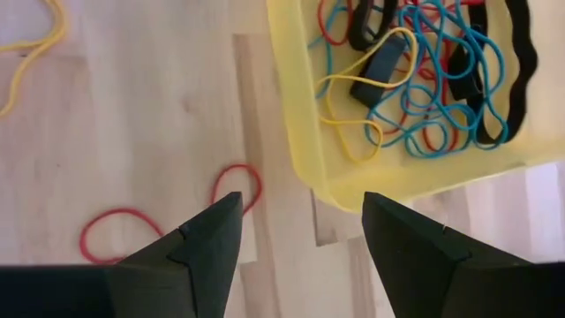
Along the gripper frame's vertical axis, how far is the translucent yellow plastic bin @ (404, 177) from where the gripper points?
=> 3.8 cm down
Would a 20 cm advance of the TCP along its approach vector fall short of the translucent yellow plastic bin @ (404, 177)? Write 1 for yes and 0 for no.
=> 0
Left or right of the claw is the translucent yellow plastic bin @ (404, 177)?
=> right
